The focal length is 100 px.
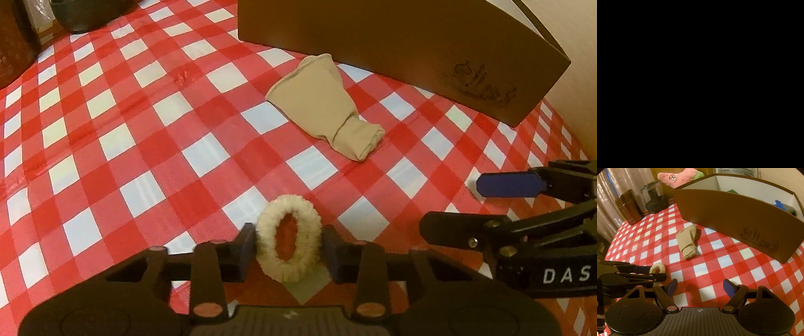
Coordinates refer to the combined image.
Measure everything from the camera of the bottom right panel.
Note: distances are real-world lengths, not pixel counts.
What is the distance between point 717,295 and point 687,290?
59 millimetres

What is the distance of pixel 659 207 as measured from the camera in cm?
38.8

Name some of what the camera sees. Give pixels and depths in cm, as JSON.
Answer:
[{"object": "dark bowl", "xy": [657, 205], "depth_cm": 37.6}, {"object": "brown cardboard box", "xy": [733, 219], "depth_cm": 18.0}]

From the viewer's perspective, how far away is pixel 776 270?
15.6 cm

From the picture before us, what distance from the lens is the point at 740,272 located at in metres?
0.176

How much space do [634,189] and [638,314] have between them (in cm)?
144.2

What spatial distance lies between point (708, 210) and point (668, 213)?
0.784ft

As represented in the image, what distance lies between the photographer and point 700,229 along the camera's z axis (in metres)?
0.268

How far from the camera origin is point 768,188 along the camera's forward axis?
0.676 feet

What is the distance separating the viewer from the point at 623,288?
0.088m

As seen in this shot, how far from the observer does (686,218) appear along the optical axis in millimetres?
293

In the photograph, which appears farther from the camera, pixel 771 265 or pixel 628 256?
pixel 628 256

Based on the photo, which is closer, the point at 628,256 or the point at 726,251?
the point at 726,251

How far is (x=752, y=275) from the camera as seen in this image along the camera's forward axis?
16.6 centimetres

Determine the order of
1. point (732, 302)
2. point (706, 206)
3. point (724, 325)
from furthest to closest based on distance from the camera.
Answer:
point (706, 206)
point (732, 302)
point (724, 325)

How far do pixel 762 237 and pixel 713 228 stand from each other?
130 mm

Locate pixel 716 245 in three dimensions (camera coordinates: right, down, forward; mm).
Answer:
(40, -28, 224)

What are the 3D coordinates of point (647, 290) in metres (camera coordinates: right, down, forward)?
(-0.053, 0.033, 0.083)
